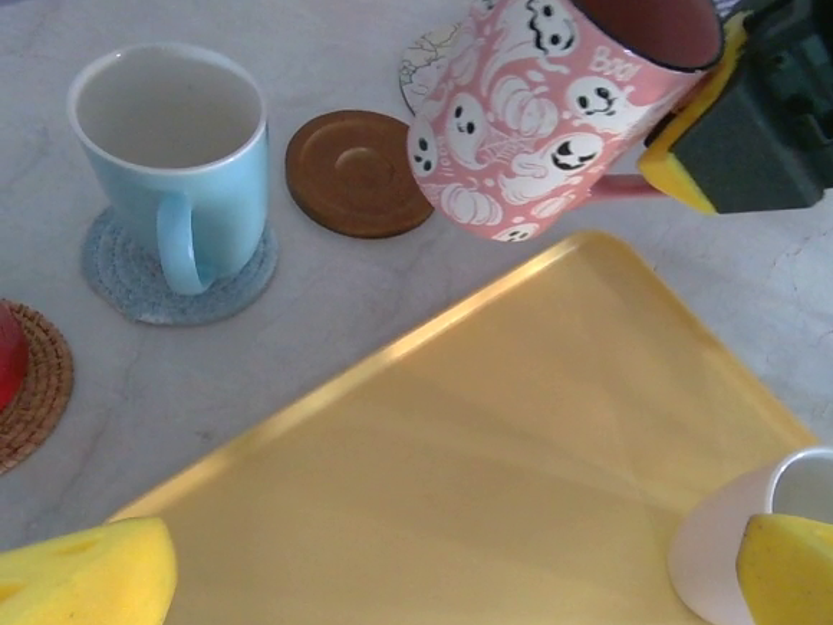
**What is the fingertip distance to the pale blue mug at pixel (x=167, y=117) (inches)? Roughly is fine. Just the number.**
11

**How deep is the pink mug at pixel (x=560, y=78) relative to the fingertips, in the gripper's pointing direction (inches)? Roughly is fine. Just the number.**
6

**Does pointing the jaws straight at the pink mug at pixel (x=560, y=78) require an upward or a downward shift in the gripper camera image?**
up

**nearest to the jaws — the brown wooden coaster at pixel (x=352, y=183) or the yellow tray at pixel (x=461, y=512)?**
yellow tray

**I'm aiming for the pink mug at pixel (x=560, y=78): left or right from here?**
right

